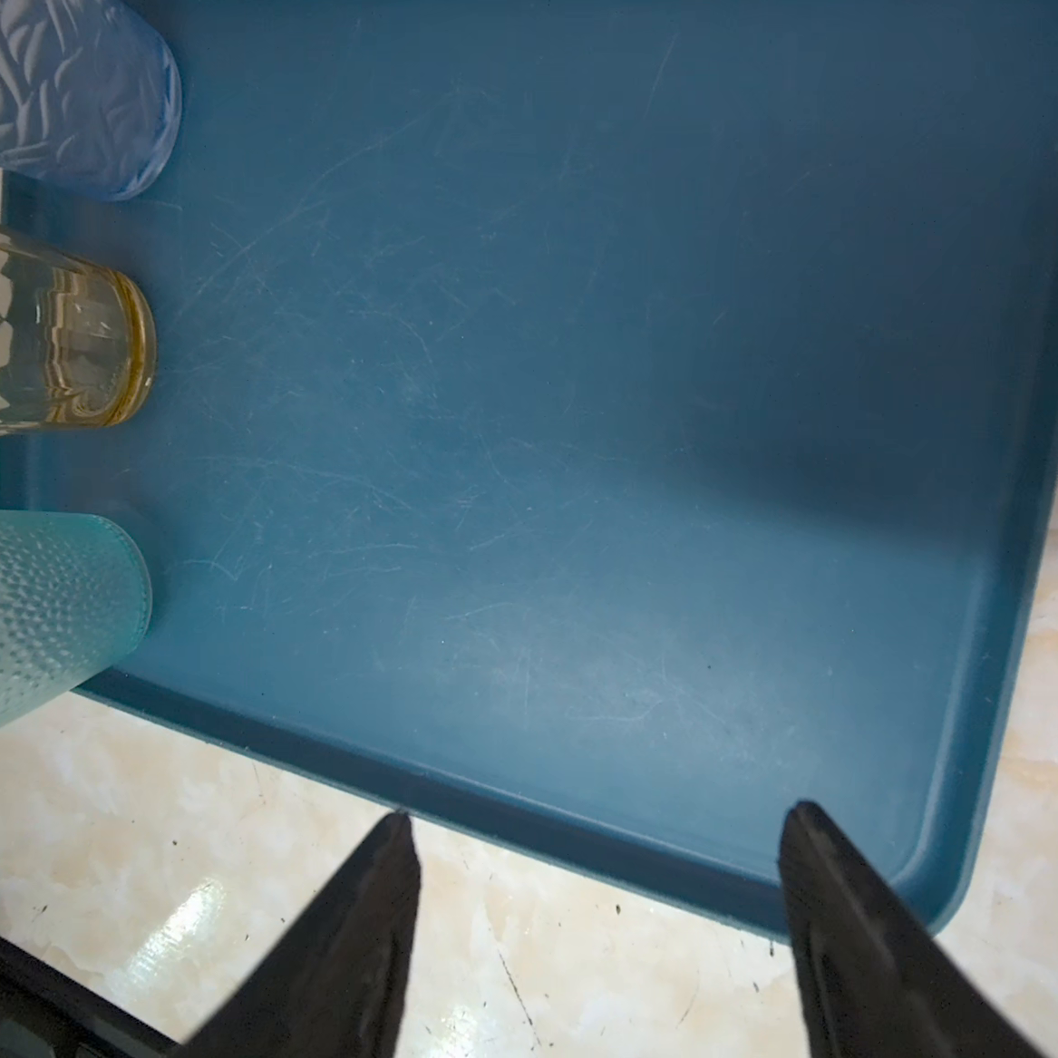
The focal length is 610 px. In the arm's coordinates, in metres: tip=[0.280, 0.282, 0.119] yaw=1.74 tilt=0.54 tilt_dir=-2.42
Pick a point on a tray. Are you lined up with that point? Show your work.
Tray: pixel (600, 446)
Going straight down, the gripper lands at: (690, 659)
Error right in the picture ≈ -0.028 m
Error up in the picture ≈ 0.063 m
Picture right, in the arm's axes = (cos(yaw), sin(yaw)) = (cos(1.74), sin(1.74)) = (-0.168, 0.986)
Picture up, in the arm's axes = (-sin(yaw), cos(yaw)) = (-0.986, -0.168)
Move = error right × picture right + error up × picture up = -0.028 × (-0.168, 0.986) + 0.063 × (-0.986, -0.168) = (-0.057, -0.038) m
Target = tip + move = (0.280, 0.282) + (-0.057, -0.038) = (0.223, 0.244) m
Length of the move = √((-0.057)² + (-0.038)²) = 0.069 m
Lined up (within 0.02 m)? 0.069 ≥ 0.02, so no
